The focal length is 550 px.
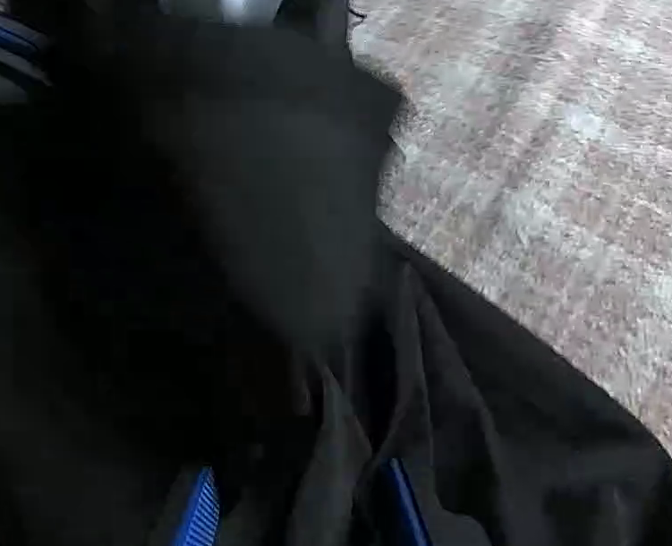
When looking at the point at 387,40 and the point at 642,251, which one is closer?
the point at 642,251

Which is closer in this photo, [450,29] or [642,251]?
[642,251]

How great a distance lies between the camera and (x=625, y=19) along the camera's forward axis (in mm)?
155

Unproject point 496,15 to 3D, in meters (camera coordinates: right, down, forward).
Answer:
(0.057, -0.092, 0.175)

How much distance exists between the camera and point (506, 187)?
15.0cm

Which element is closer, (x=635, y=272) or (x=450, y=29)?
(x=635, y=272)

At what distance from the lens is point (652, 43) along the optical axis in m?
0.148

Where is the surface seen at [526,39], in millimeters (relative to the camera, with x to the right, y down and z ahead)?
(65, -79, 166)

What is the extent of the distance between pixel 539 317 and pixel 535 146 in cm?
5.1

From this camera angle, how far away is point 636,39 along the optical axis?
0.496 ft

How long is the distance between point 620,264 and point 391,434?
74 mm

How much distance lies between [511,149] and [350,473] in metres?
0.102

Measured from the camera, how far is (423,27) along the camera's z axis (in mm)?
185

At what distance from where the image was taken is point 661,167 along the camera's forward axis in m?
0.134

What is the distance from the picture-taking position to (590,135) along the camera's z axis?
0.146 metres

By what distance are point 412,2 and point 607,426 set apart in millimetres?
162

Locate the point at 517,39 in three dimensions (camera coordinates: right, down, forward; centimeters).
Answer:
(6.2, -7.9, 16.8)

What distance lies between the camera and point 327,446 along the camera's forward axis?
0.109 metres

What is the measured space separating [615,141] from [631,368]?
0.214 feet

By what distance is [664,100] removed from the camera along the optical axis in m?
0.140

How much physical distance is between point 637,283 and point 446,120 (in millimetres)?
76
